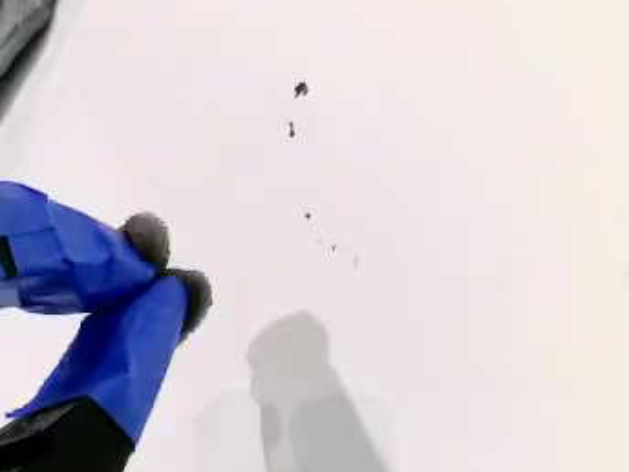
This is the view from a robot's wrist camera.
Taking depth into account, the spot at x=181, y=416 and the spot at x=42, y=161 are 103 mm apart.
The range from the camera to the spot at x=425, y=423 is 130 mm.
Measured from the camera, the spot at x=181, y=416 is 166 mm away.
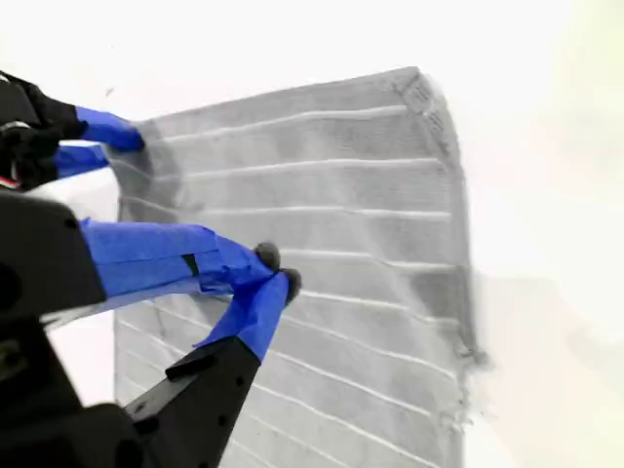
Taking depth into account, the towel at x=361, y=244 and the spot at x=179, y=342 are 173 mm apart.
The range from the camera to the spot at x=156, y=214 is 337 mm.
Measured from the camera, the towel at x=361, y=244 is 229 mm away.
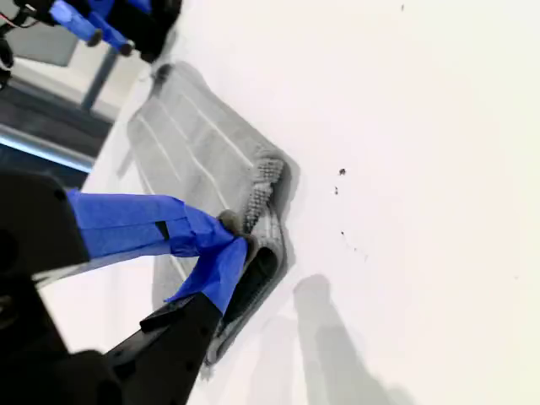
Taking depth into account, the spot at x=389, y=183 and the spot at x=75, y=157 are 1764 mm apart.
The range from the camera to the spot at x=510, y=209 is 105 mm.
Measured from the camera, the spot at x=378, y=201 is 139 mm away.
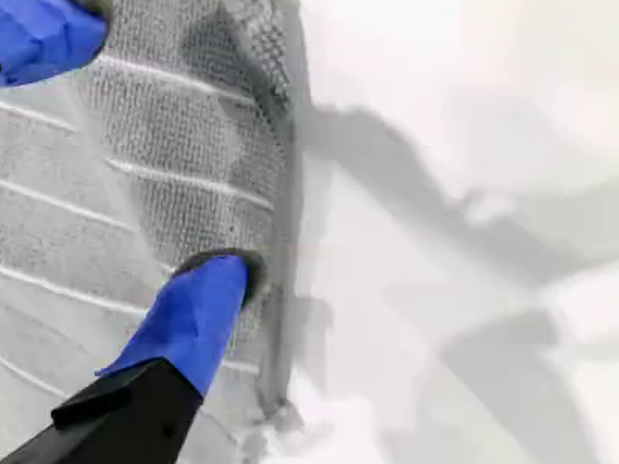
Taking depth into account, the spot at x=293, y=174 and the spot at x=169, y=104 are 34 mm apart.
The range from the camera to the spot at x=81, y=169 is 185 mm.
Measured from the camera, the towel at x=22, y=180 is 194 mm away.
